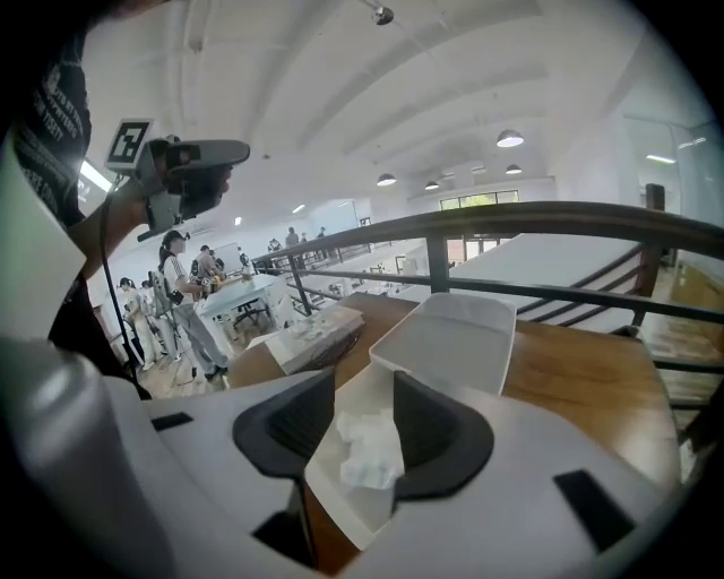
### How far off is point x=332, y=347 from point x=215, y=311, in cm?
134.1cm

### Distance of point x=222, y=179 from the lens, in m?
0.165m

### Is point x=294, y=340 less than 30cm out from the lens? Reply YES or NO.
NO

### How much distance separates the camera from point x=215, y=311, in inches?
45.3in

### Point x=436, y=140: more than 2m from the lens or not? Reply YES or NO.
YES

